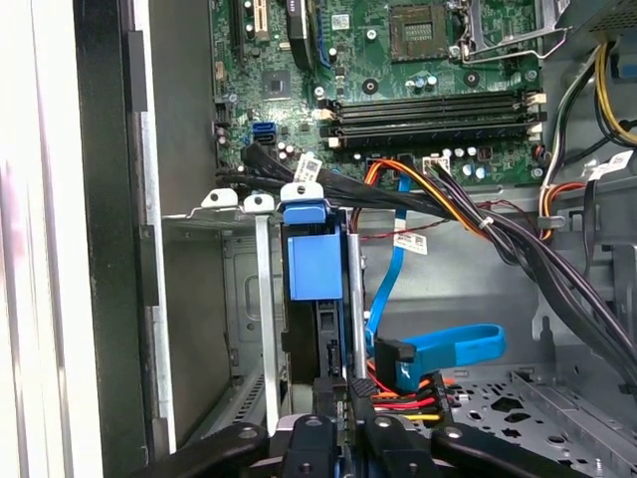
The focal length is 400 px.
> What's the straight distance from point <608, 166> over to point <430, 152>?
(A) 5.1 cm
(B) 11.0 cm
(B) 11.0 cm
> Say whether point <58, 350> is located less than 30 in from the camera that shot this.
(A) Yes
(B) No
(A) Yes
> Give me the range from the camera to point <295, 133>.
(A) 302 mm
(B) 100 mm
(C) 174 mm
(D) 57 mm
(A) 302 mm
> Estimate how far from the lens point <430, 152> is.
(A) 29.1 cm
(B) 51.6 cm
(A) 29.1 cm
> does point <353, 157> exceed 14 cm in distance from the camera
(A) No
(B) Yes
(B) Yes
